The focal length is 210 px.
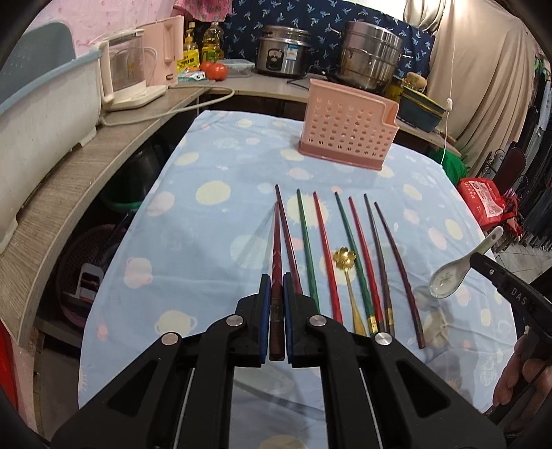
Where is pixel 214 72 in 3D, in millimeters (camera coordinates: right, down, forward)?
(-232, -566, 621)

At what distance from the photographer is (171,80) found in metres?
0.488

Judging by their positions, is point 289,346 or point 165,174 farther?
point 165,174

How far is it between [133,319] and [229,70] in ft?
2.863

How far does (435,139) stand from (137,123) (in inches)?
39.72

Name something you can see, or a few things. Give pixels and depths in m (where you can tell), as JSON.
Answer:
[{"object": "dark red chopstick", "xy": [276, 249]}, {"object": "blue dotted tablecloth", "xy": [193, 221], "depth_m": 0.260}, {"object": "steel pot", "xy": [371, 55], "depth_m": 0.583}, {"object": "rice cooker", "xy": [281, 55], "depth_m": 0.696}, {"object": "pink perforated utensil holder", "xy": [347, 126], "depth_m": 0.342}, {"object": "grey counter", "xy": [69, 180]}]

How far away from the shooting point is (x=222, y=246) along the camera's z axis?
0.241m

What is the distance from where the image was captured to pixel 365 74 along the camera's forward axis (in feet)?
2.169

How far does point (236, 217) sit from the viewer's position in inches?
10.74

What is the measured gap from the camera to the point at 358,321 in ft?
0.642

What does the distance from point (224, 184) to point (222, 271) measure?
14.7 centimetres

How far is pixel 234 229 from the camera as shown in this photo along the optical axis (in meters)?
0.260

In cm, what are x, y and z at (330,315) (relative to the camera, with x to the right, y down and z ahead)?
(5.6, 9.3, 20.0)

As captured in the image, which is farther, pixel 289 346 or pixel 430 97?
pixel 430 97

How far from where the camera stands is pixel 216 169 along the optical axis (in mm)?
337

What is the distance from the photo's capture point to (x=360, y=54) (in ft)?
1.965

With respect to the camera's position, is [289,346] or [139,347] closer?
[289,346]

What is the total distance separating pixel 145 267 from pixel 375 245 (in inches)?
11.58
